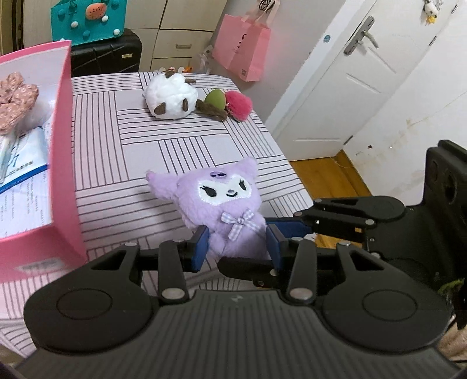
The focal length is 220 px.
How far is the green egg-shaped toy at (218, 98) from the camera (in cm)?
36.7
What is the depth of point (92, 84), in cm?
30.1
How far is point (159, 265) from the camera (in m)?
0.077
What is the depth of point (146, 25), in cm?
78.1
